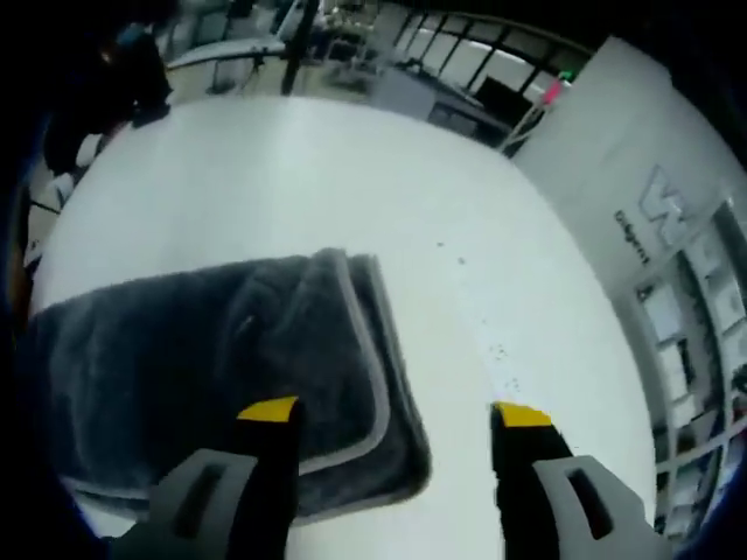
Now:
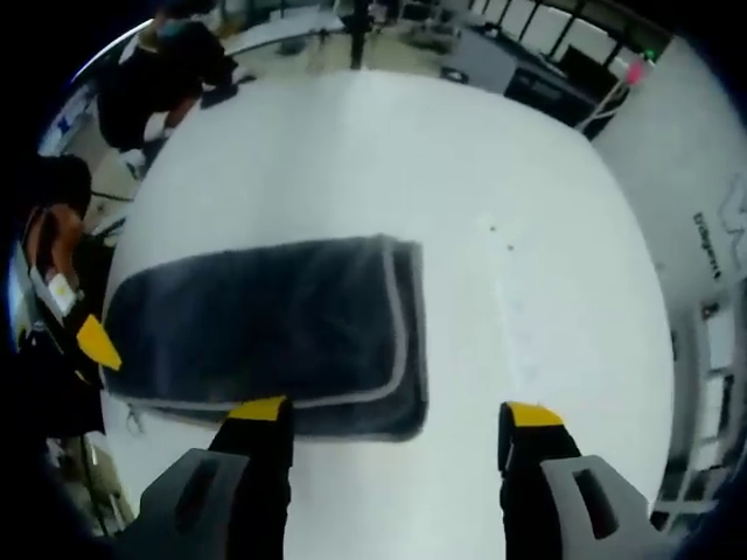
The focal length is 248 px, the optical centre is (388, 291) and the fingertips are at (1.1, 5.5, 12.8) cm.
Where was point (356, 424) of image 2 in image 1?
[341, 491]
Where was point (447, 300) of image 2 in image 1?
[415, 319]
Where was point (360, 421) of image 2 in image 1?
[345, 487]
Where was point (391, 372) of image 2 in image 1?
[373, 416]
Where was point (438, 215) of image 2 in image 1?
[385, 231]
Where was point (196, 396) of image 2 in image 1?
[125, 475]
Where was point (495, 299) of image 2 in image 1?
[460, 313]
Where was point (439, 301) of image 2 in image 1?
[407, 321]
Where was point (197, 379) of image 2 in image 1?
[124, 450]
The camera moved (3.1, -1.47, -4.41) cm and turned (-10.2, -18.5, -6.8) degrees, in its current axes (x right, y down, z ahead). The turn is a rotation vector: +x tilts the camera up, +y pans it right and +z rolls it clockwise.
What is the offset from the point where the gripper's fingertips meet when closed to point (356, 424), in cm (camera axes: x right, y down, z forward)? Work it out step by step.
In image 1: (341, 491)
Lens distortion: too large to triangulate
Depth: about 19.5 cm
Right of the camera: about -2.8 cm
Down from the camera: about 11.6 cm
Offset = (right, down, depth) - fingertips = (-2.8, 11.6, 19.5) - (1.1, 5.5, 12.8) = (-3.9, 6.1, 6.7) cm
Between the fingers? no
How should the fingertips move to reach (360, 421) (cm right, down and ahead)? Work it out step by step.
In image 1: (345, 487)
Lens distortion: too large to triangulate
Depth: about 19.6 cm
Right of the camera: about -2.5 cm
Down from the camera: about 11.4 cm
Offset = (right, down, depth) - fingertips = (-2.5, 11.4, 19.6) - (1.1, 5.5, 12.8) = (-3.6, 5.9, 6.8) cm
Between the fingers? no
